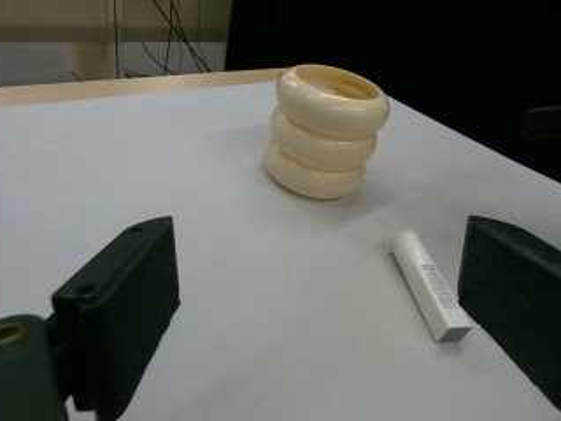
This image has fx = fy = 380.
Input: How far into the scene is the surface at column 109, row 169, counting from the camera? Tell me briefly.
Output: The surface at column 109, row 169 sits about 0.337 m away.
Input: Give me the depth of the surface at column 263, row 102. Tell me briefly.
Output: About 0.530 m.
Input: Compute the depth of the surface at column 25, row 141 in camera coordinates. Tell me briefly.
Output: It's 0.344 m away.
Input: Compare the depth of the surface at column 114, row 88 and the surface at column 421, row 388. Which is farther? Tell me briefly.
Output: The farther one is the surface at column 114, row 88.
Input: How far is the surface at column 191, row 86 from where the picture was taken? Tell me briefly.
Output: Estimated at 0.574 m.
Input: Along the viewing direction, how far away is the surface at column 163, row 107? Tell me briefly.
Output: It's roughly 0.453 m from the lens.
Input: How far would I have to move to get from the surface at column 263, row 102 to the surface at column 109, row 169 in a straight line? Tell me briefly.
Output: Somewhere around 0.258 m.
